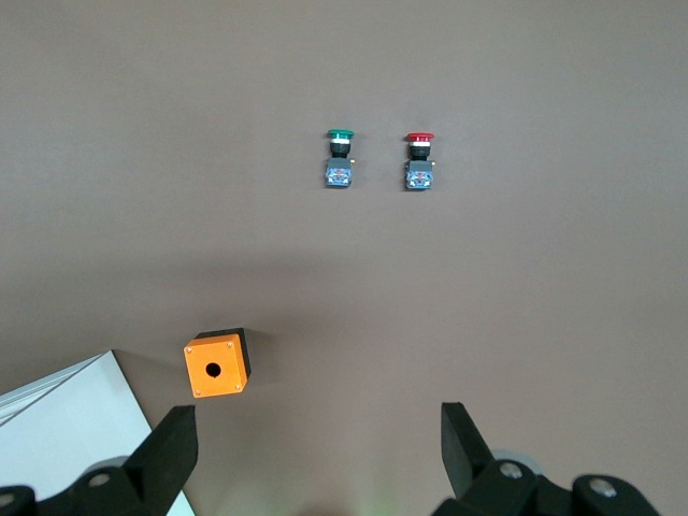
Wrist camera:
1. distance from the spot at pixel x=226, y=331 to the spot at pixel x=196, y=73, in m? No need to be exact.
approximately 0.38 meters
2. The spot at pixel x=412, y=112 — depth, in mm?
approximately 599 millimeters
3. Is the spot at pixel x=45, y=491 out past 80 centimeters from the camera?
no
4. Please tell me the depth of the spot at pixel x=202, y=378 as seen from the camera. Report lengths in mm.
approximately 594 millimeters
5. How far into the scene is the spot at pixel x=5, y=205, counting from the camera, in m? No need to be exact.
approximately 0.61 meters
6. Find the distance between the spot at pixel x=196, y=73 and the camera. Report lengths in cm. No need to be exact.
approximately 59 centimeters
